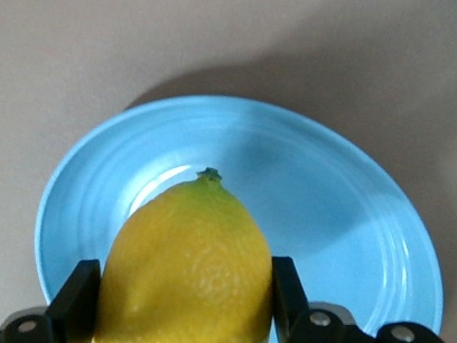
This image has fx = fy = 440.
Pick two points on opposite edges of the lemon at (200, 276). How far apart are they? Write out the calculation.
Physical size ≈ 5.4 cm
Opposite edges: (103, 276), (271, 276)
Size in pixels = 271 − 103 = 168 px
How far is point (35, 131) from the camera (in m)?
0.230
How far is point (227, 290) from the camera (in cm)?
12.9
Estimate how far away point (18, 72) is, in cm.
22.2
